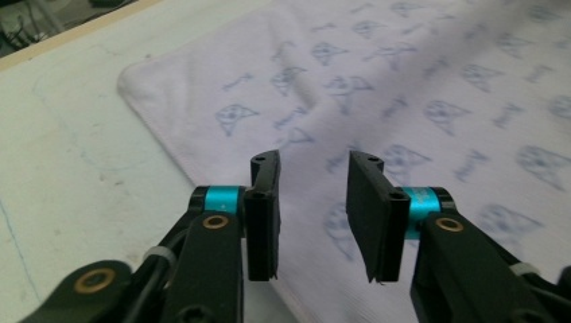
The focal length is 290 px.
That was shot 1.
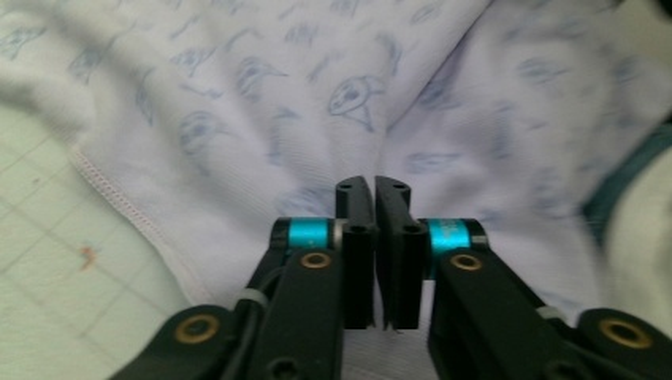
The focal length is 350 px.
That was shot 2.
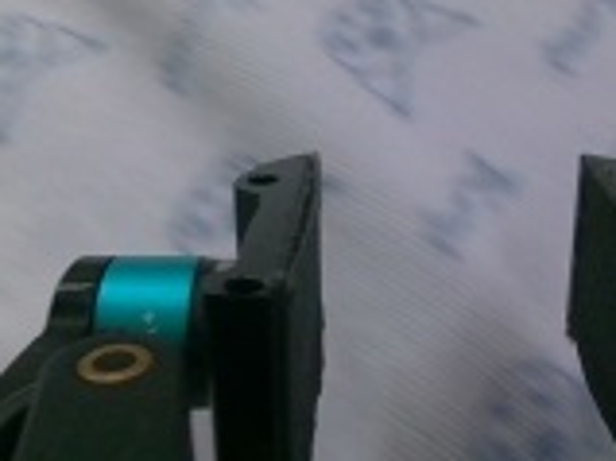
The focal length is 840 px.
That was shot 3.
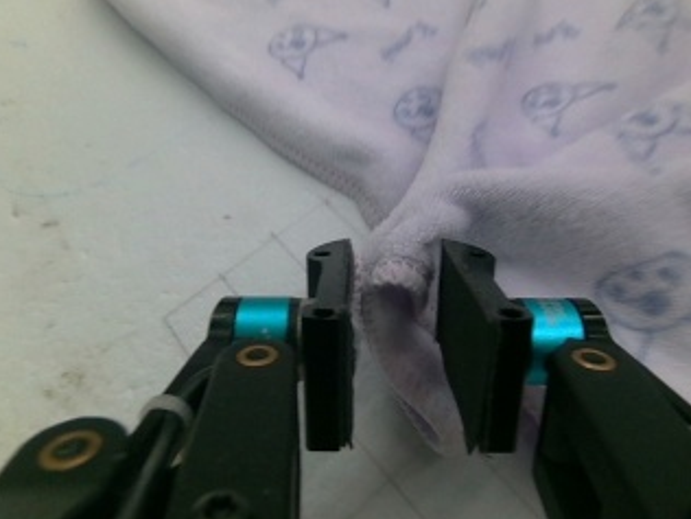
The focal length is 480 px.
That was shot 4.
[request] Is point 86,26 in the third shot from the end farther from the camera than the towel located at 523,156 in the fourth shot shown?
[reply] yes
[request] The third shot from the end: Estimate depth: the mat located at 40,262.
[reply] about 0.14 metres
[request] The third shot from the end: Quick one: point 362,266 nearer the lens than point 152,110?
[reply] yes
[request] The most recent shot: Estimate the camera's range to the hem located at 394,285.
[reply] about 0.10 metres
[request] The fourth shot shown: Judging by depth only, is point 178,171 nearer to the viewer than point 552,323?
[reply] no
